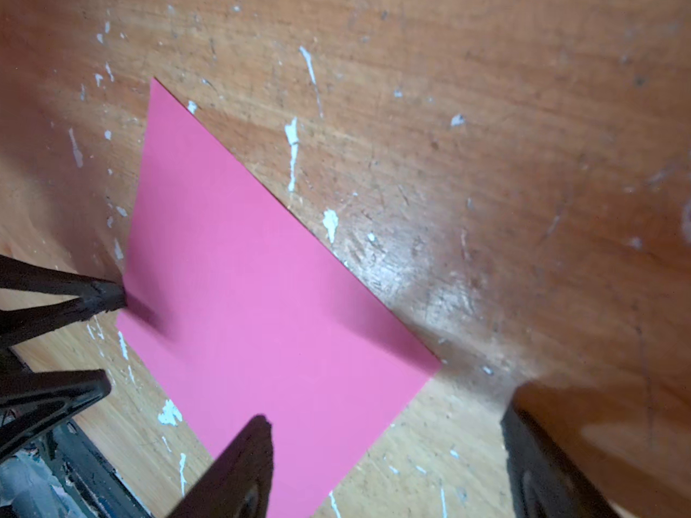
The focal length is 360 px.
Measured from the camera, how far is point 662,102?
0.192 feet

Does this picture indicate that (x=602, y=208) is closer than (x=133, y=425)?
Yes

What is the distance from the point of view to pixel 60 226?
0.248 metres

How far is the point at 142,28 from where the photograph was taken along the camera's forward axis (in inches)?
5.69

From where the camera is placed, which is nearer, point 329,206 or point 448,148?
point 448,148

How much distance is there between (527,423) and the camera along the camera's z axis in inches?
3.31

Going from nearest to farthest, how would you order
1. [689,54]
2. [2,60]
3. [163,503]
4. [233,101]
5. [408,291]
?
[689,54]
[408,291]
[233,101]
[2,60]
[163,503]

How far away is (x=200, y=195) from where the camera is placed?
0.496 feet

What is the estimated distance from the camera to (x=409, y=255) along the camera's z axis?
101 mm

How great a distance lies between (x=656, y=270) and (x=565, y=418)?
1.61 inches

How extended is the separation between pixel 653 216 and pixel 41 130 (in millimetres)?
289

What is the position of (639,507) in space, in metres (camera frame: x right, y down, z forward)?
(0.070, 0.055, 0.082)

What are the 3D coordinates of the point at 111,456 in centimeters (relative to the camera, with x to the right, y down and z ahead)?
(-17.0, 13.5, 30.7)

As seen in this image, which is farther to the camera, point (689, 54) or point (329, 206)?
point (329, 206)

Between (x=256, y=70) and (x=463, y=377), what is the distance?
107mm

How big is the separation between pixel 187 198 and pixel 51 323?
86 millimetres

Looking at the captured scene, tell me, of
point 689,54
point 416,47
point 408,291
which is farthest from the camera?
point 408,291

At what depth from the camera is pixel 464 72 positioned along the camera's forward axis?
0.078 m

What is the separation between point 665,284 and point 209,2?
0.147 metres

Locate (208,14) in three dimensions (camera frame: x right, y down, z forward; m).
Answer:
(-0.045, -0.076, 0.121)

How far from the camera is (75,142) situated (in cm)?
20.4

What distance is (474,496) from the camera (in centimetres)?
11.1

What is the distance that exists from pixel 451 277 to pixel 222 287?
10.1cm
